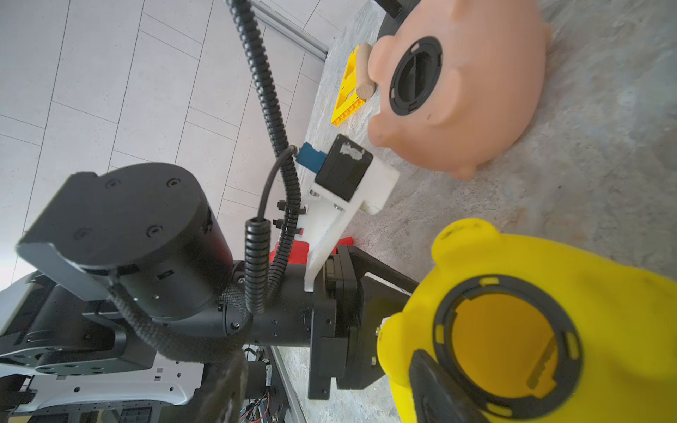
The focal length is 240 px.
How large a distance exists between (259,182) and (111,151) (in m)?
0.368

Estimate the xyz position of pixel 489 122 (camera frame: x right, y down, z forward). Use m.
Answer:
(0.101, -0.059, 0.148)

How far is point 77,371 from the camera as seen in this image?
15.9 cm

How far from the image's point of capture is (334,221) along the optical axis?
155 mm

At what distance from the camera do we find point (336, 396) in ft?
1.010

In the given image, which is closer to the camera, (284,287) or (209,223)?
(209,223)

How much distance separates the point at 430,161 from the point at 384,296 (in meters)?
0.104

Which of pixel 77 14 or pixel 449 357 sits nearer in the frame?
pixel 449 357

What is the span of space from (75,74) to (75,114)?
8.4 centimetres

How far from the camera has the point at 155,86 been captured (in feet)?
2.034

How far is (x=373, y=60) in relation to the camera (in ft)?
0.603

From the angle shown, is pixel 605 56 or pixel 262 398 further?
pixel 262 398

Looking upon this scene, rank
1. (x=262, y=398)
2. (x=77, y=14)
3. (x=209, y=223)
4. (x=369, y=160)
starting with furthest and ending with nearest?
1. (x=77, y=14)
2. (x=262, y=398)
3. (x=369, y=160)
4. (x=209, y=223)

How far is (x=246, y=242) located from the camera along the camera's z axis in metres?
0.099

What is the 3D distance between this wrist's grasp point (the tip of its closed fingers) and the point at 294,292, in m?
0.067

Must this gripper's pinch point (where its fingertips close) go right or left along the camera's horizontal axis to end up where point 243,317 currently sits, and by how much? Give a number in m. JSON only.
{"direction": "left", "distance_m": 0.049}

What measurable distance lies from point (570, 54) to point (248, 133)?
0.705 m

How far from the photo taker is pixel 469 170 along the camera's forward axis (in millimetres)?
185

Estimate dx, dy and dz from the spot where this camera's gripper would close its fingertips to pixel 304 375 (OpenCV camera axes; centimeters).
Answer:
(-3.8, 18.1, 29.6)

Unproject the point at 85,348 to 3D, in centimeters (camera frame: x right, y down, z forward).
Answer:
(-14.9, 7.1, 14.6)

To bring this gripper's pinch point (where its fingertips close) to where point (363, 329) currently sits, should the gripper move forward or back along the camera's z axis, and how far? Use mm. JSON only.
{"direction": "forward", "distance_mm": 49}

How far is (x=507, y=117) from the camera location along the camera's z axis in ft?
0.493

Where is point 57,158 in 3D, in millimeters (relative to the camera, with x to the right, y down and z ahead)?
(-644, -148, 566)

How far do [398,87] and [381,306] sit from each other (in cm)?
14.3

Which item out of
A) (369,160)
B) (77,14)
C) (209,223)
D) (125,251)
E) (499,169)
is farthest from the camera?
(77,14)

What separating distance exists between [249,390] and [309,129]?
0.588 m

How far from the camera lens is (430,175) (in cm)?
25.0
